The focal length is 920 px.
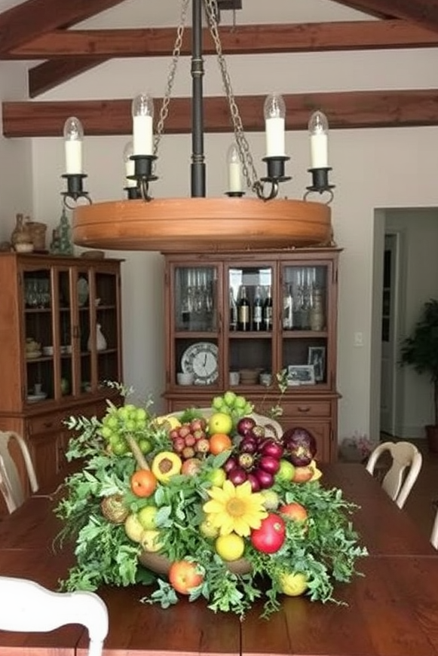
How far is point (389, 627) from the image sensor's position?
2.01m

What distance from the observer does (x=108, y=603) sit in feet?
7.09

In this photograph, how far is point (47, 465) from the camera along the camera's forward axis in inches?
233

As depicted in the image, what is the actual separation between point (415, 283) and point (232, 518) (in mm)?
7273

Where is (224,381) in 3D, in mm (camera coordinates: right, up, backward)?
(37, -385, -6602)

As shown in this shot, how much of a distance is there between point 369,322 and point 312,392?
3.25 feet

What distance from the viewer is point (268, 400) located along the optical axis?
6358 millimetres

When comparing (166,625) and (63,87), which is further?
(63,87)

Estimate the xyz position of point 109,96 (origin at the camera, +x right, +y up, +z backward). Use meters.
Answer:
(-0.83, 1.74, -7.12)

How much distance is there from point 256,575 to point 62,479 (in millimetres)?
1520

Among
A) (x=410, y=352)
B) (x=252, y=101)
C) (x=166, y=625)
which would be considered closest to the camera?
(x=166, y=625)

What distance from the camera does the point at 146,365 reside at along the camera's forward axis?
7301mm

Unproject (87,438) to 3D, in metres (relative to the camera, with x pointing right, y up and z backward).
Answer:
(-0.35, -0.29, -2.42)

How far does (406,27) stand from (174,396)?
2925 millimetres

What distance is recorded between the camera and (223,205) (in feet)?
7.33

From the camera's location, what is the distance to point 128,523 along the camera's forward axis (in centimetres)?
214

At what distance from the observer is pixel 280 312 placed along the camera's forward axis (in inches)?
258

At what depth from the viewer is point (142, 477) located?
83.4 inches

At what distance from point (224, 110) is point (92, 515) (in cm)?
479

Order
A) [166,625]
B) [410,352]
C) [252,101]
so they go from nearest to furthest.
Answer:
[166,625], [252,101], [410,352]

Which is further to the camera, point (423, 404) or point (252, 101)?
point (423, 404)

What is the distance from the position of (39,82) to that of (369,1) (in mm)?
2457

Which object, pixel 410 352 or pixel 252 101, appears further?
pixel 410 352
